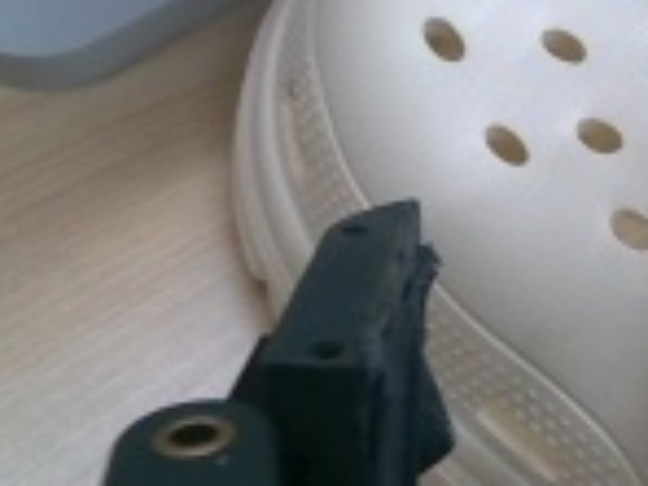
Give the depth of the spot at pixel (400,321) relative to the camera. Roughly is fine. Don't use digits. Nine centimetres.
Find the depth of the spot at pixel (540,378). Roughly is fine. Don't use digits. Fifteen centimetres.
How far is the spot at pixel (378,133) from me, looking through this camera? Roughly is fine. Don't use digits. Seventeen centimetres.
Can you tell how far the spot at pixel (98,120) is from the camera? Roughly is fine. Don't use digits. Twenty-three centimetres.
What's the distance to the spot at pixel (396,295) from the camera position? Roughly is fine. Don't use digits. Nine centimetres.
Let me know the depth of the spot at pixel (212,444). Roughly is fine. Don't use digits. Seven centimetres.
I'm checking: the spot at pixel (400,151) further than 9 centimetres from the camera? Yes.
